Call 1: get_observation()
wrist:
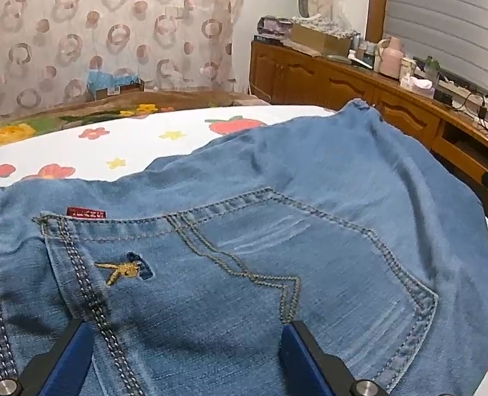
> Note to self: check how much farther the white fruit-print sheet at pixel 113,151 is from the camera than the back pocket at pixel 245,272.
I'd say 5.7 inches.
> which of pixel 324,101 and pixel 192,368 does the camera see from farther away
Looks like pixel 324,101.
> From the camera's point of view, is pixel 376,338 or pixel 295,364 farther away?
That's pixel 376,338.
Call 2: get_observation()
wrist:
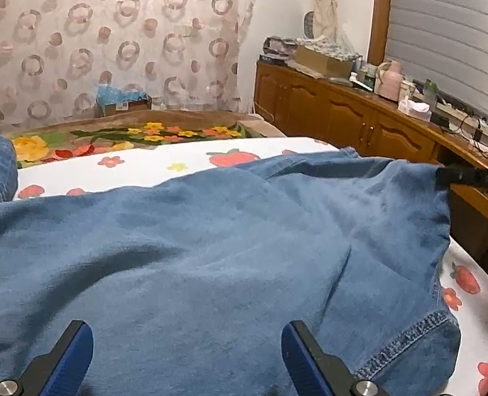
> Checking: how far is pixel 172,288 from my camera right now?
I'd say 6.2 inches.
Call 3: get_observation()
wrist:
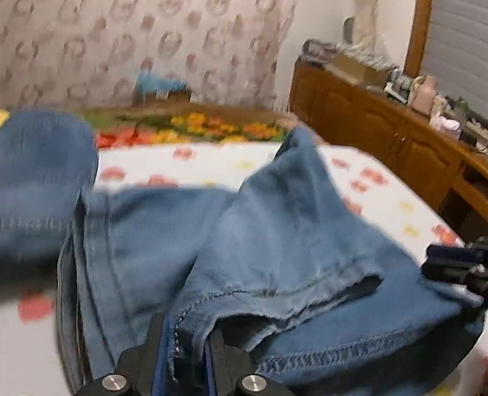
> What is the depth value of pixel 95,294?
I'd say 6.1 inches.
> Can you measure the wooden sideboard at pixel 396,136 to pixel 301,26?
Best guess: 44.4 inches.
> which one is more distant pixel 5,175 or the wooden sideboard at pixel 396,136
The wooden sideboard at pixel 396,136 lies farther out.
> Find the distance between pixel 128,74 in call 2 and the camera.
69.4 inches, roughly.
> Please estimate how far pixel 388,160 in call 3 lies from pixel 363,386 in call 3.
The distance is about 61.8 inches.
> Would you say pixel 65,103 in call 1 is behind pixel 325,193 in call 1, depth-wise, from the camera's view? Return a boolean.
true
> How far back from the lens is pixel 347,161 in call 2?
Somewhere near 16.8 inches.
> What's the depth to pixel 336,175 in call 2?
That's 16.1 inches.
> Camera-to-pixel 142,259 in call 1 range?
It's 5.0 inches away.
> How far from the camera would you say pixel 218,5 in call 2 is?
About 71.2 inches from the camera.
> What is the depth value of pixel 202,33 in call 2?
Somewhere near 73.1 inches.
